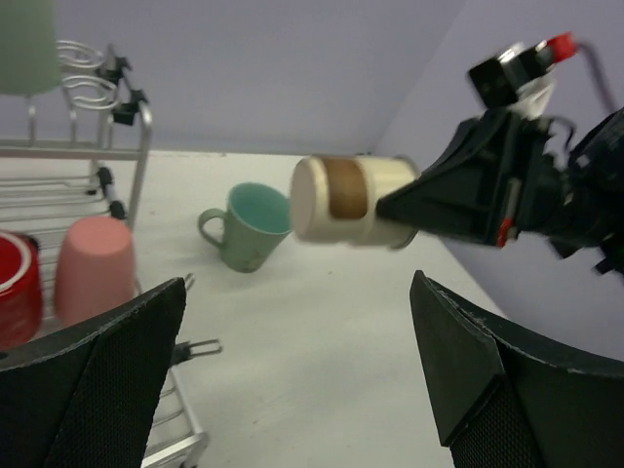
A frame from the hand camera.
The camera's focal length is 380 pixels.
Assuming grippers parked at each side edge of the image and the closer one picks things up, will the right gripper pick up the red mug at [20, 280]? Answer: No.
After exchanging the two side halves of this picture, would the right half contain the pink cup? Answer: Yes.
